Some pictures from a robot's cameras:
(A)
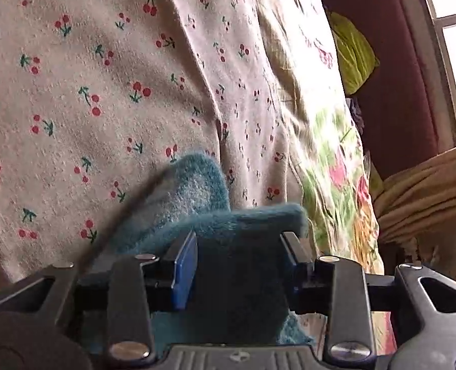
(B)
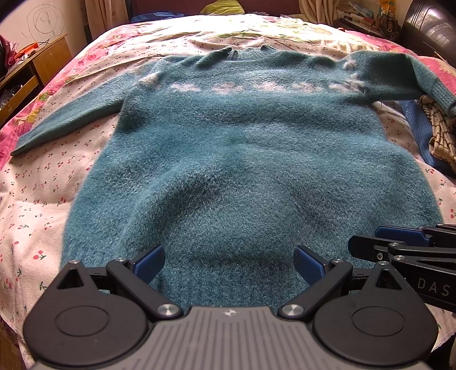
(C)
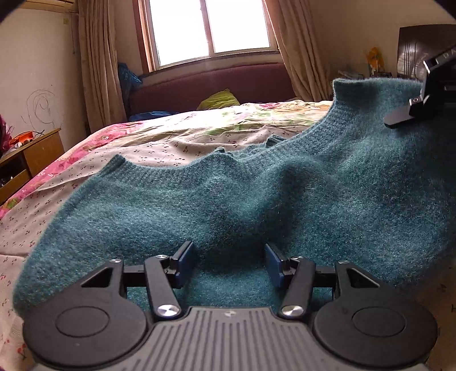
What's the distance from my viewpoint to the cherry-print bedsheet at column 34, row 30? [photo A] approx. 16.8 cm
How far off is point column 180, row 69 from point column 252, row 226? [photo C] approx. 225.1 cm
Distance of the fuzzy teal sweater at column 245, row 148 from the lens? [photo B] approx. 24.5 cm
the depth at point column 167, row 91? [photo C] approx. 185.4 cm
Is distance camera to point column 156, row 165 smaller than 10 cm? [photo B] no
